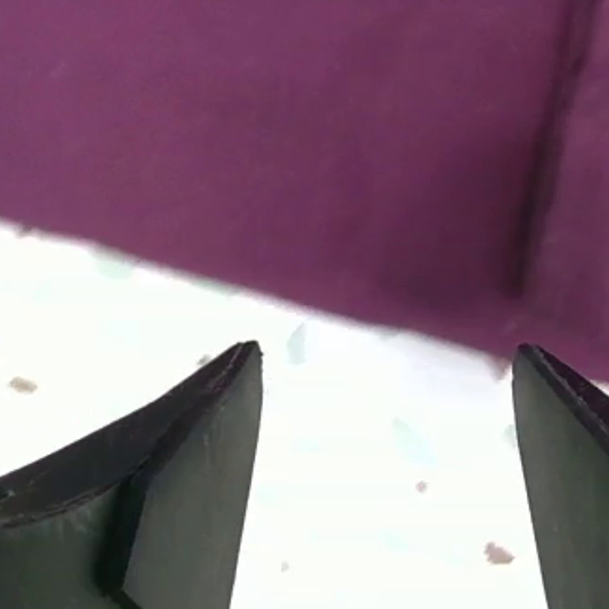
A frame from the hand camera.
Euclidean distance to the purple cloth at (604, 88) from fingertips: 78 millimeters.
